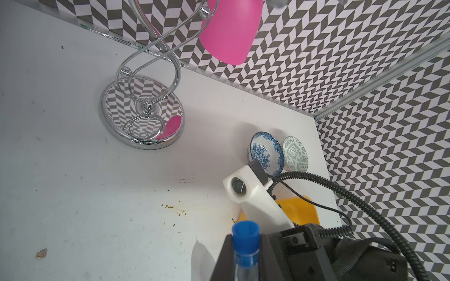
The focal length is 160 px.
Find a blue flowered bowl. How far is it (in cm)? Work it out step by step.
Position in the image: (264, 150)
Edges: (250, 142), (284, 163)
Span in pixels = sqrt((284 - 250)**2 + (163 - 142)**2) = 40 px
Actual span ~ 11.3 cm
Depth = focal length * actual span / span in pixels = 160 * 11.3 / 40 = 45.2 cm
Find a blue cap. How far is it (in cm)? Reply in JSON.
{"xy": [246, 229], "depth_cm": 9.1}
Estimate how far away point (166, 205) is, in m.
0.31
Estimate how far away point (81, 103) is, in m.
0.29
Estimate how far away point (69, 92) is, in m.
0.28
